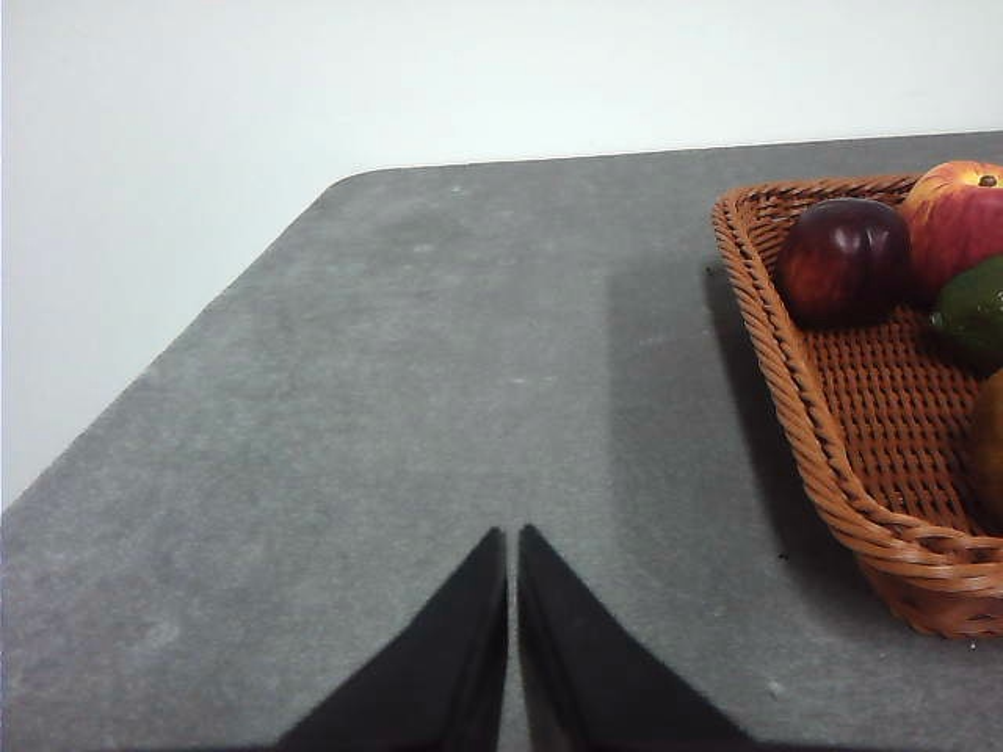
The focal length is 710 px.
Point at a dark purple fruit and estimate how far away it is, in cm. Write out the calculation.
Pixel: (845, 260)
Edges: (835, 200), (848, 326)
Span in the image = sqrt((848 - 835)^2 + (326 - 200)^2) = 127 px
Real span ≈ 6.3 cm
Depth = focal length * real span / span in the image = 710 * 6.3 / 127 = 35.2 cm
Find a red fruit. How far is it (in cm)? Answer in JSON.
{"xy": [956, 220], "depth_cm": 33.7}
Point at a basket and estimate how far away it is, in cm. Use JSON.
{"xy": [854, 408], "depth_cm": 31.5}
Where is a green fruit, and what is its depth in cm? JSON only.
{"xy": [975, 307], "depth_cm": 30.6}
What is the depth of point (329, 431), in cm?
35.6
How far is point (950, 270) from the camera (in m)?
0.342
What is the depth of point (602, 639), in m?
0.084
